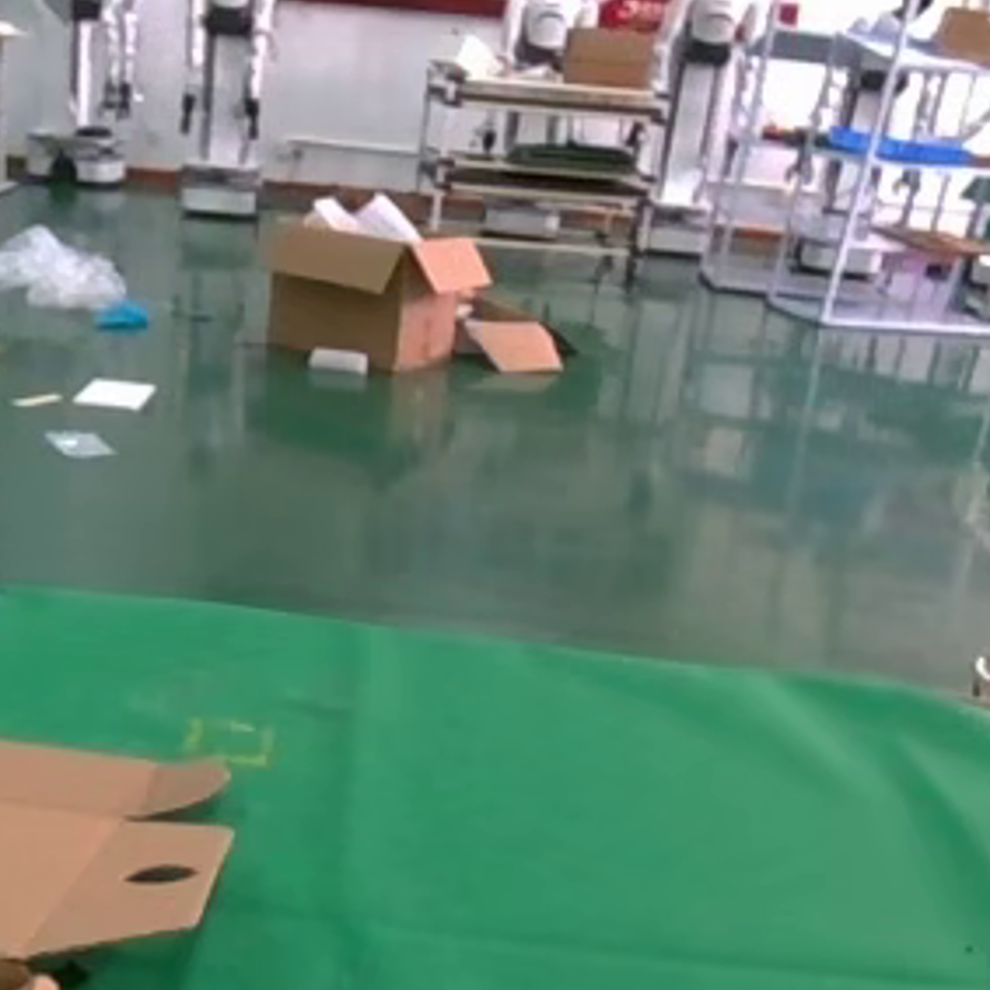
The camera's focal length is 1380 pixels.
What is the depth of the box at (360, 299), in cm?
408.8
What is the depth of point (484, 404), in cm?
392.8
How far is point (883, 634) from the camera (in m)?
2.812
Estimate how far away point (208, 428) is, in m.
3.578
